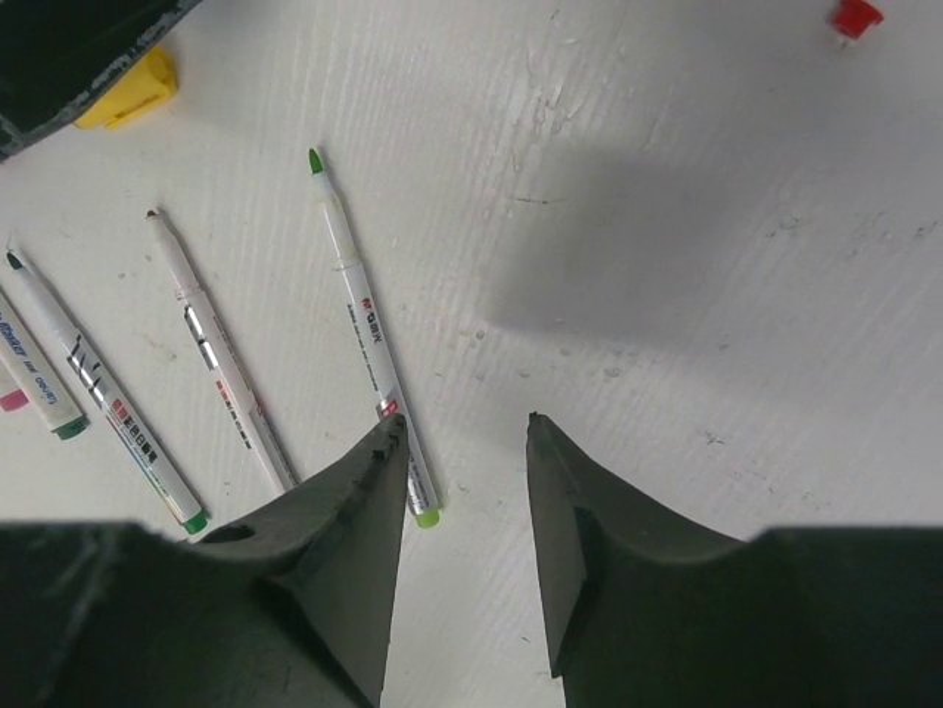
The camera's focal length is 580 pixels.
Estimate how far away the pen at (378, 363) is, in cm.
20.3
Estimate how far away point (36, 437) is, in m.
0.271
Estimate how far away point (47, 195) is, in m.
0.210
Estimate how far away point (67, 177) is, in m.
0.204
